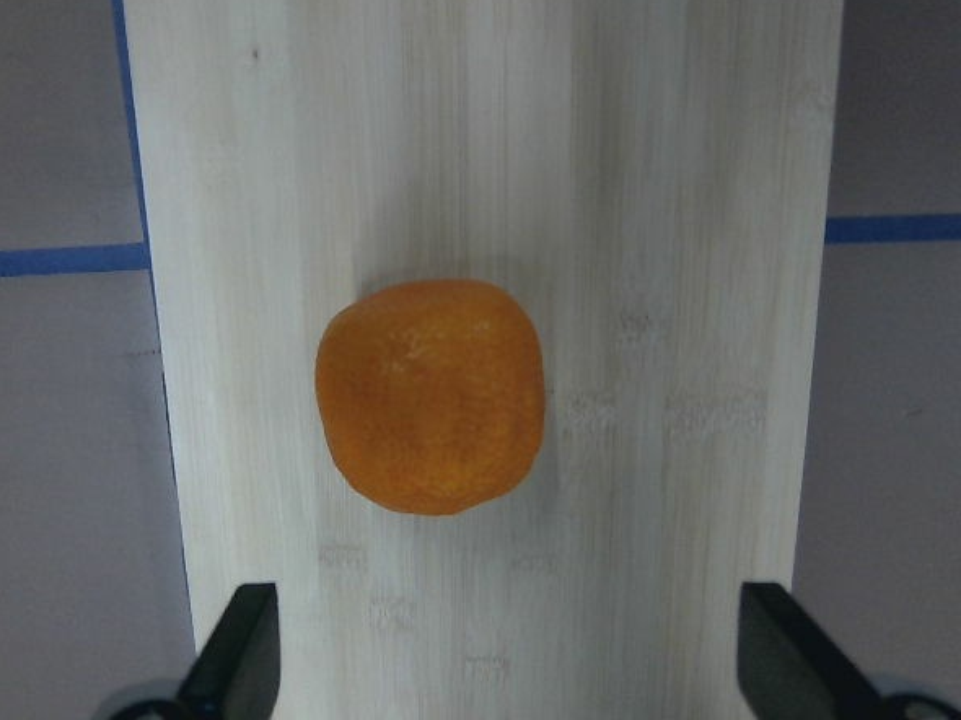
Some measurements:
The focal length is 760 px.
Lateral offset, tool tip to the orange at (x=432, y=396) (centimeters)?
Left: 1.6 centimeters.
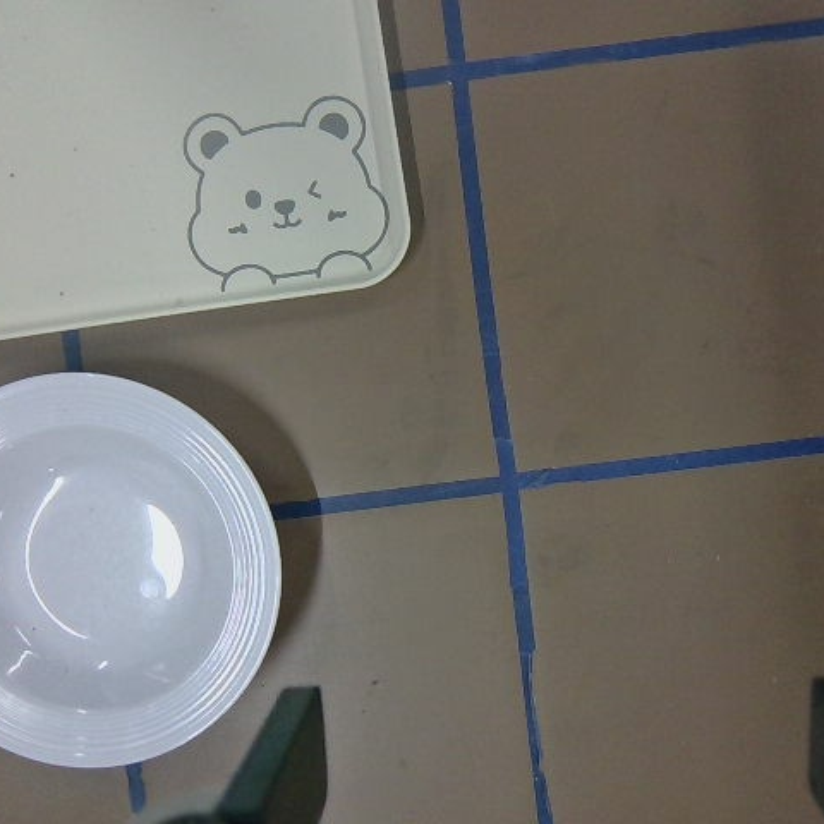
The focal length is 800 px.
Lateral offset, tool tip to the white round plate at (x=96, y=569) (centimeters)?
Left: 25.4 centimeters.
